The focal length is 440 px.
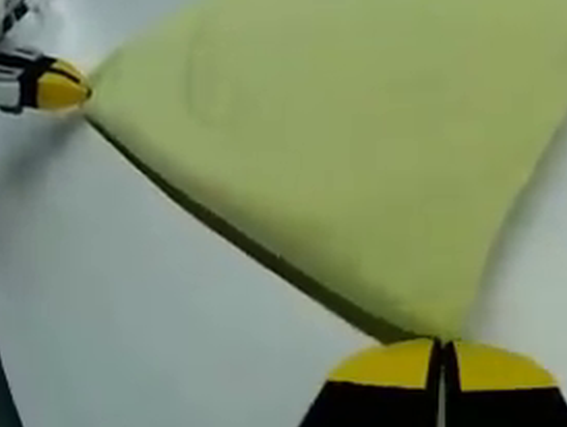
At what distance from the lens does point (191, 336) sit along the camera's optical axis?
166mm

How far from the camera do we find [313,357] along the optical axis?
0.138 metres

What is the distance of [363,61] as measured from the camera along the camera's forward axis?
211 mm

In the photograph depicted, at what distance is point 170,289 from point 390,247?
0.099 m

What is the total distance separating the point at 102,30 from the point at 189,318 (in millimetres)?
467

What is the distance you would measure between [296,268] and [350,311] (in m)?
0.028

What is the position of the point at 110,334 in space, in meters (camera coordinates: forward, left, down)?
(0.187, 0.083, 0.057)

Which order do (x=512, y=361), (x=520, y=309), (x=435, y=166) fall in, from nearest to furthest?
(x=512, y=361), (x=520, y=309), (x=435, y=166)

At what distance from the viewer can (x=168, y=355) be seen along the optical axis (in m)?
0.166

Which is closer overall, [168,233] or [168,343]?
[168,343]

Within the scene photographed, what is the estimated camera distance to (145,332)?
178 millimetres

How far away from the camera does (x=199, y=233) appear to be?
196 mm

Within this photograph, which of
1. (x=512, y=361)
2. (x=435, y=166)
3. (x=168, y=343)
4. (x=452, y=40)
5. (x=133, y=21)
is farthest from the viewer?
(x=133, y=21)

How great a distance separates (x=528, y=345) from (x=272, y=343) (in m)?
0.083

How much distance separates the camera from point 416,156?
151mm

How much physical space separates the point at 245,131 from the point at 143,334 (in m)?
0.111

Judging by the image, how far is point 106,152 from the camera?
0.932 feet

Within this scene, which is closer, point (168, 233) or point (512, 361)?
point (512, 361)

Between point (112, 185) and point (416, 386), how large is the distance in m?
0.220

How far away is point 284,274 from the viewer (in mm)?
162

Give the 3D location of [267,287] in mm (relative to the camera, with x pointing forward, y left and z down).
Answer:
(162, 7, 27)

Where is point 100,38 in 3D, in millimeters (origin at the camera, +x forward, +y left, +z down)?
(482, 243, -195)

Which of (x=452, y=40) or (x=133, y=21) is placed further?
(x=133, y=21)
